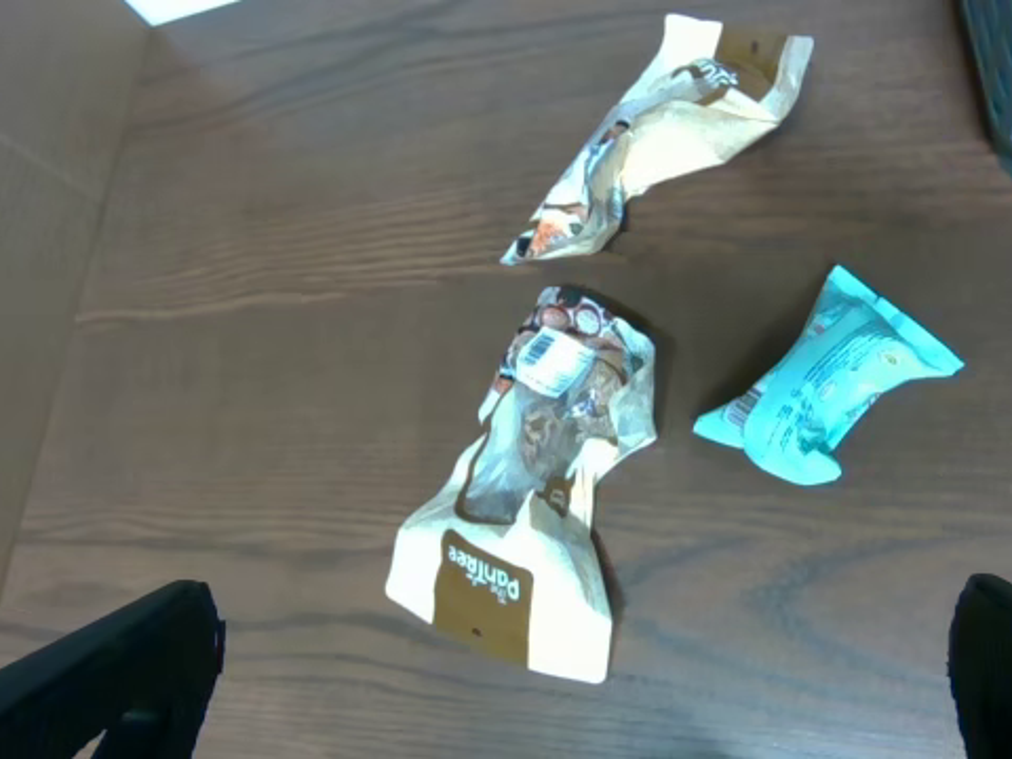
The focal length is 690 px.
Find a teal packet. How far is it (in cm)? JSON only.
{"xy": [863, 348], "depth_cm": 35.0}
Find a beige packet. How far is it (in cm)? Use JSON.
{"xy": [498, 576], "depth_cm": 37.7}
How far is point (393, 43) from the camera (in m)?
0.594
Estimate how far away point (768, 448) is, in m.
0.357
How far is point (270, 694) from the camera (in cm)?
44.4
